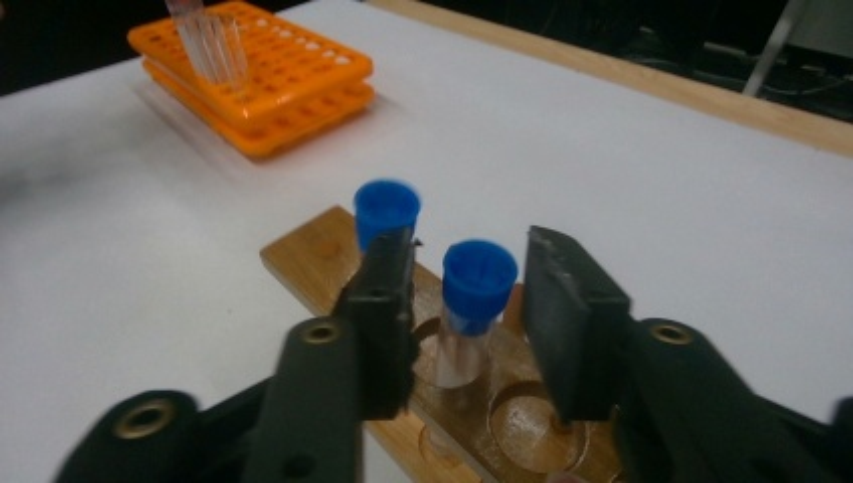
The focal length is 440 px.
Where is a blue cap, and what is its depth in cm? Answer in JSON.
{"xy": [481, 270], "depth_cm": 8.2}
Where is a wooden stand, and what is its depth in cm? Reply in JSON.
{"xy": [489, 419], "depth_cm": 10.8}
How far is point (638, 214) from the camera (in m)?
0.281
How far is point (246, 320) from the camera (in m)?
0.236
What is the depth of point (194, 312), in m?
0.241
